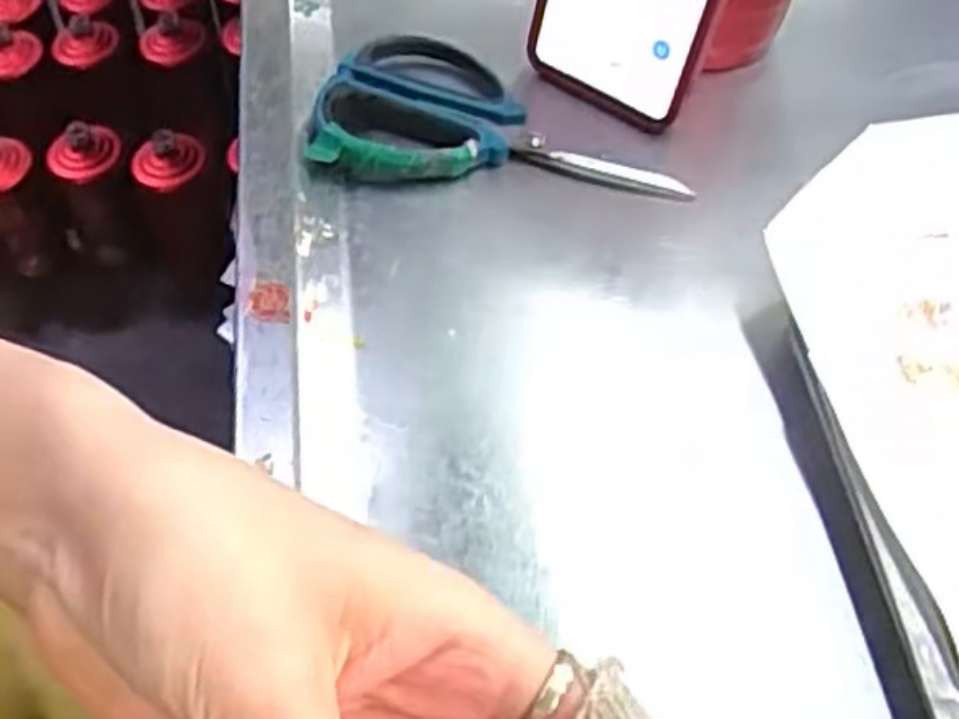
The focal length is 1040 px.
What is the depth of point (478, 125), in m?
0.46
